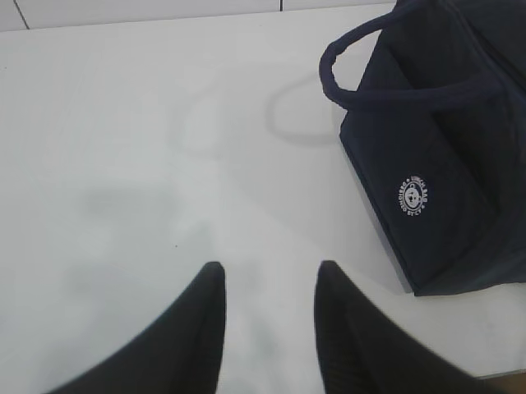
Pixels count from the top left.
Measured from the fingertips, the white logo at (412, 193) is 25.4 centimeters away.
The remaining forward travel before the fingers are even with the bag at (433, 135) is 20.0 centimeters.
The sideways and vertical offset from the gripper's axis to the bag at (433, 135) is 12.4 centimeters right and 0.1 centimeters up.
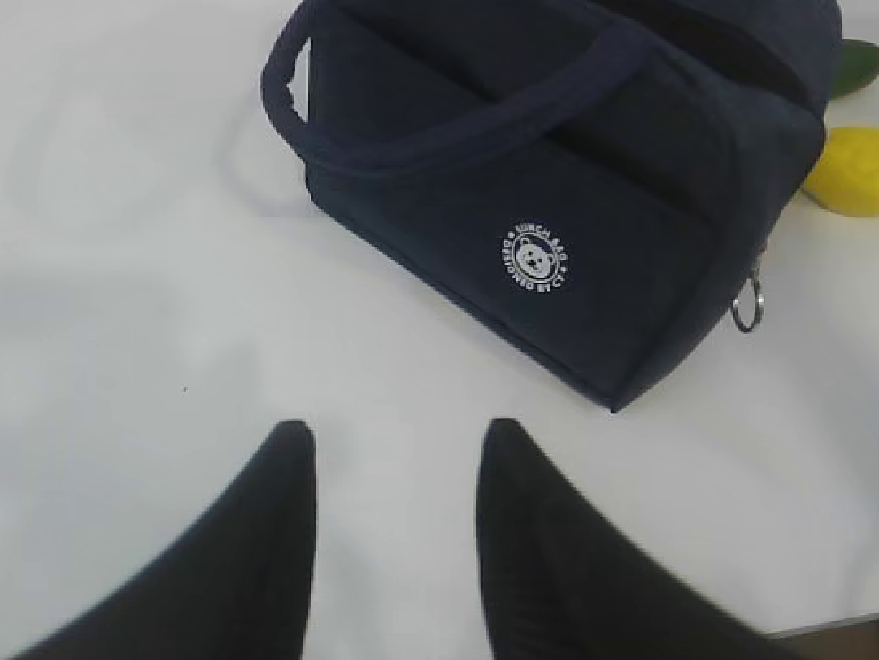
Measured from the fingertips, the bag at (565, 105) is 21.8 centimeters away.
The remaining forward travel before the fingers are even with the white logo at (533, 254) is 26.3 centimeters.
